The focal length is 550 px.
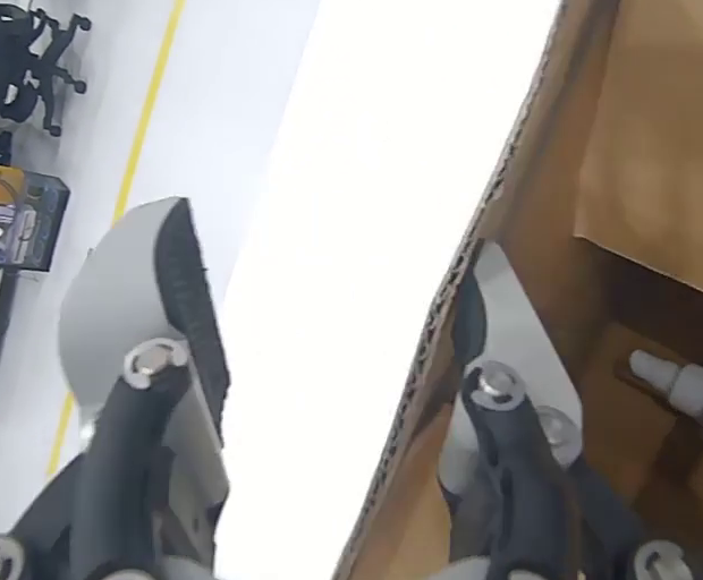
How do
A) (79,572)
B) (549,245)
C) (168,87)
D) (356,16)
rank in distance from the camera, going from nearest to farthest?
(79,572) < (549,245) < (356,16) < (168,87)

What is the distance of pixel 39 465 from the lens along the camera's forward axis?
8.592 feet

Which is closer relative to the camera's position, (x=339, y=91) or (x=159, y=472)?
(x=159, y=472)

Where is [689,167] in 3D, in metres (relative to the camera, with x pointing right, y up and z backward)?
(0.124, 0.045, -0.196)

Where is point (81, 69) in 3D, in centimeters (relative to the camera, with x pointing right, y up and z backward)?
(-137.3, 111.6, -260.0)

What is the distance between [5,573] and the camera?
69 mm

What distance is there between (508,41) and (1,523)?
11.757 feet

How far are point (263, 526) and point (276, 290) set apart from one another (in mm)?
235

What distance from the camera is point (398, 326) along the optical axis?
449 mm

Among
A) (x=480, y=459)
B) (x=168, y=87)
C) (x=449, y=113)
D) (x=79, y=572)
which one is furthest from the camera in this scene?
(x=168, y=87)

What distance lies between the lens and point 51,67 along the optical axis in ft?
8.52

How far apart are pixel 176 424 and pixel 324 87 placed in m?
0.49

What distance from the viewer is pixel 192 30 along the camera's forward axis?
6.261 ft

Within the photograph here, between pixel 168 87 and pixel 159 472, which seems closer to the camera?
pixel 159 472

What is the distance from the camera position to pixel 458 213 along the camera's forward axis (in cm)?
41.6

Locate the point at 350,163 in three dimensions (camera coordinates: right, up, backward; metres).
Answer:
(0.000, 0.117, -0.496)

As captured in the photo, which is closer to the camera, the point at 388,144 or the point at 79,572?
the point at 79,572

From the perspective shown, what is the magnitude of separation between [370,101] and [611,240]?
1.006ft

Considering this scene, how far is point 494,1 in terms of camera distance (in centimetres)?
40.2

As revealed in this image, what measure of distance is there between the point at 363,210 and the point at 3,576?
0.43 metres

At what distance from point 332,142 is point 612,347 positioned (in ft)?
1.02

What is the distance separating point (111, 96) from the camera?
2.35 meters

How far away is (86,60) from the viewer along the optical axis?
2570 mm
